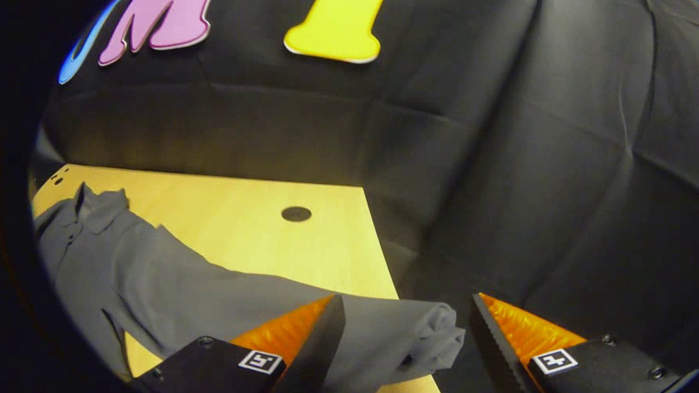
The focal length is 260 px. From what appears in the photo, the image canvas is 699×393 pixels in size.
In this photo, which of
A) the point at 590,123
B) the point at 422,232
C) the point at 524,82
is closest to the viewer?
the point at 590,123

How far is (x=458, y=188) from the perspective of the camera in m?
0.470

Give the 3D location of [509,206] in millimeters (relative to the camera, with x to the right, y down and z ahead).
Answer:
(274, 21, 375)

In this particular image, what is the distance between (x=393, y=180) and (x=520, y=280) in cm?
34.2

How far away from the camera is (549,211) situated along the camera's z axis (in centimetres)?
32.5

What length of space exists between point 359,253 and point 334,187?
0.733 ft

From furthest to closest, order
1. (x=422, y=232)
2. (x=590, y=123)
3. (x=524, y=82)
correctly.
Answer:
(x=422, y=232)
(x=524, y=82)
(x=590, y=123)

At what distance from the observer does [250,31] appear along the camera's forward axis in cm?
32.4

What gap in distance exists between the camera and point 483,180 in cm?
41.3

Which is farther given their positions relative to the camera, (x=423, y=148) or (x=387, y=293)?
(x=423, y=148)

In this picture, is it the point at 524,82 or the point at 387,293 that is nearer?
the point at 387,293

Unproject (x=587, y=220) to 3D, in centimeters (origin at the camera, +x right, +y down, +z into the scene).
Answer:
(37.8, 4.9, 27.4)

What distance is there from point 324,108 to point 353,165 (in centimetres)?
14.9

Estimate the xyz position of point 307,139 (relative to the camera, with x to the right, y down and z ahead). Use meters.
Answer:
(-0.083, -0.121, 0.473)

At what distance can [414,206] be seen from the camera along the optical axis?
0.528 metres

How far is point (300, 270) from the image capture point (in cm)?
29.7

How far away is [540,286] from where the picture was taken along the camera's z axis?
1.091ft

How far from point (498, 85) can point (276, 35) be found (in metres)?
0.423

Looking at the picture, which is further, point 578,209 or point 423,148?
point 423,148

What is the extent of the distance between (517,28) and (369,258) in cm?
55.9

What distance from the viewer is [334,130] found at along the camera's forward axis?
464 millimetres

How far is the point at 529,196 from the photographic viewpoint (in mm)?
350

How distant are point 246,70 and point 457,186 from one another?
1.561 feet
